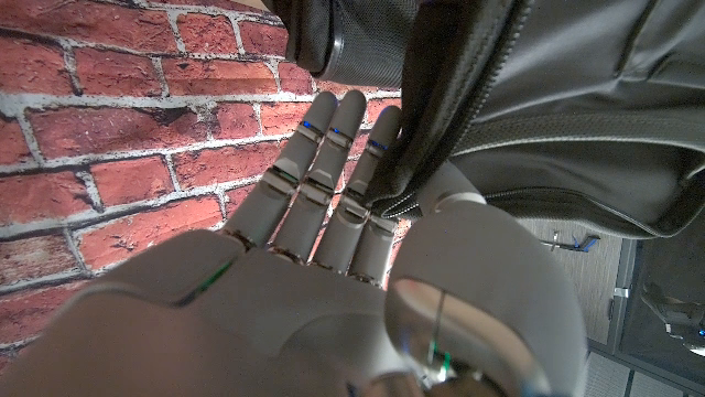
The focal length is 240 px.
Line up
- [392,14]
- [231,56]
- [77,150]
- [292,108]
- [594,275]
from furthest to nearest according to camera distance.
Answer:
[594,275] > [292,108] > [231,56] > [77,150] > [392,14]

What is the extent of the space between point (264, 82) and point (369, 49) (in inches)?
13.97

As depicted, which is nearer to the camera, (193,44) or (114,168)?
(114,168)

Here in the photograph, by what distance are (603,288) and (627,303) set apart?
0.125 meters

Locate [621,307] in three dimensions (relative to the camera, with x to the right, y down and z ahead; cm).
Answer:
(165.0, 57.6, 152.9)

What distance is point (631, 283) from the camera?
1.494m

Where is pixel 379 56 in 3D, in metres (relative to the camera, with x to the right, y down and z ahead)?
(0.019, -0.117, 0.207)

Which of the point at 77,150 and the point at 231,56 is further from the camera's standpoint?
the point at 231,56

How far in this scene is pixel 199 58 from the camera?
41.3 centimetres

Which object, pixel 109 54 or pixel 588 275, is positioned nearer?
pixel 109 54

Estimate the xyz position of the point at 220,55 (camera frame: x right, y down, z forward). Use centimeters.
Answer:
(-23.9, -24.6, 43.0)

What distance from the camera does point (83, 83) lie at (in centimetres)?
32.4

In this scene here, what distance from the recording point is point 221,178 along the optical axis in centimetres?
45.3

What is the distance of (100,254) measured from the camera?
1.130ft

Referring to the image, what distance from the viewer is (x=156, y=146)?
0.375 m

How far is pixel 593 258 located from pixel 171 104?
2263 mm

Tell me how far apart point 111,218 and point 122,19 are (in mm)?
268

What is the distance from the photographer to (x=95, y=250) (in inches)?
13.38

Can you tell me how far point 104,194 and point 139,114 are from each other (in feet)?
0.385

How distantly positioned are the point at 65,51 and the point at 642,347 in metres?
2.593

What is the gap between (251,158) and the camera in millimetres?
483

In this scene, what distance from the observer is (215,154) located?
1.434 ft

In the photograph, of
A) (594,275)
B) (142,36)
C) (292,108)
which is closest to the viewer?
(142,36)
